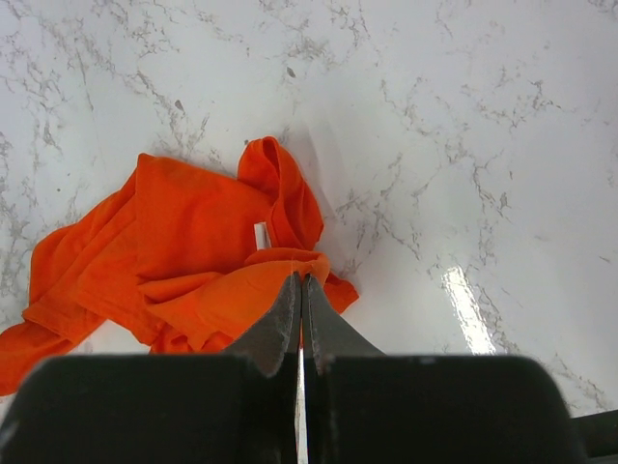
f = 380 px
The surface at [113, 217] appears at a camera distance of 39.8 centimeters.
The depth of the surface at [256, 208] is 33.5 centimeters.
From where the picture was taken, the surface at [108, 106] is about 43.2 centimeters away.
Measured from the camera, the surface at [510, 331] is 29.8 centimeters away.
The distance from the camera to the surface at [554, 277] is 29.1 centimeters.
